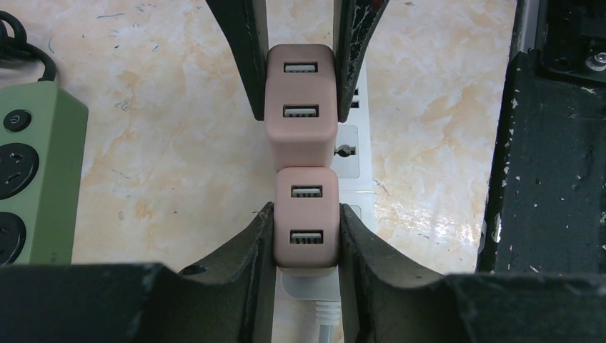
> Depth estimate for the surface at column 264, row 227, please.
About 11.1 centimetres
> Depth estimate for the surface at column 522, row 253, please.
About 18.0 centimetres
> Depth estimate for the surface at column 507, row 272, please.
About 17.3 centimetres
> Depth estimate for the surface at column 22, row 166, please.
About 18.2 centimetres
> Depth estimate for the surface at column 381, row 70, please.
About 23.6 centimetres
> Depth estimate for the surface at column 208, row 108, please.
About 22.9 centimetres
